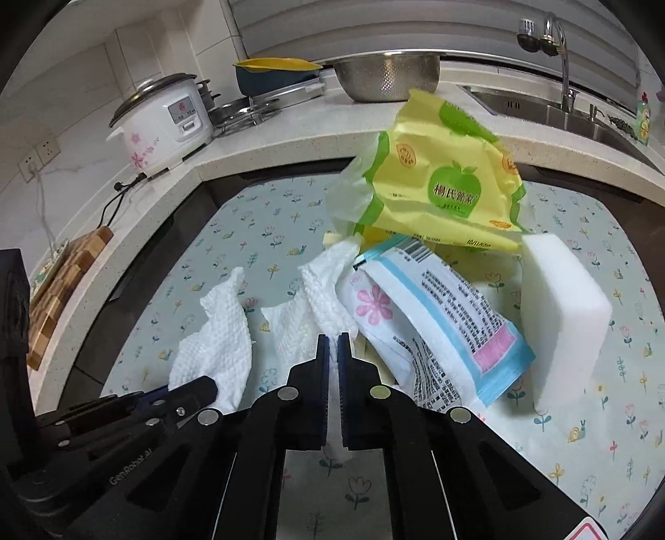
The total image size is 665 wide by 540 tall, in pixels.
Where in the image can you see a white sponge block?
(560, 315)

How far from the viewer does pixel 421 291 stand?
0.128 meters

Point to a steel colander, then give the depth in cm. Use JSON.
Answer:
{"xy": [386, 74], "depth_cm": 37.7}

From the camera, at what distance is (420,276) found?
135 mm

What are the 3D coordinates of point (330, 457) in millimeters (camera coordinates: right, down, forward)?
(-3, 117, 141)

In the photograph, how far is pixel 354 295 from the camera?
0.496 ft

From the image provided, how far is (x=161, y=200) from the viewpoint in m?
0.363

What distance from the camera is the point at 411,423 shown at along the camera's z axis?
63 millimetres

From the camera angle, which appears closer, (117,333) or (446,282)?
(446,282)

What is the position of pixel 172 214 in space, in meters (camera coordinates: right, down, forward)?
(-0.296, -0.119, 0.396)

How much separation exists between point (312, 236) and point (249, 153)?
0.726 feet

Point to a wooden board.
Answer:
(62, 283)

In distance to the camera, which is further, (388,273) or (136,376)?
(136,376)

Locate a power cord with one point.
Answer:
(129, 185)

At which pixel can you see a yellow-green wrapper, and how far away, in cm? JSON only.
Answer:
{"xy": [440, 182], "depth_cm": 16.5}

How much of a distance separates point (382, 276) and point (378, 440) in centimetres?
9.0

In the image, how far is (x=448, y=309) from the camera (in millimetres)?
121

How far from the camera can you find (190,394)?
124 mm

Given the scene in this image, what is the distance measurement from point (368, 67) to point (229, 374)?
54.3 centimetres

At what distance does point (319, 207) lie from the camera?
337mm

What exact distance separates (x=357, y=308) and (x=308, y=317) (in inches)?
1.25

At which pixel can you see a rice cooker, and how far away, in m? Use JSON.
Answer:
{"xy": [162, 124], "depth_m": 0.395}

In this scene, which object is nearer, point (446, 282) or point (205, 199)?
point (446, 282)
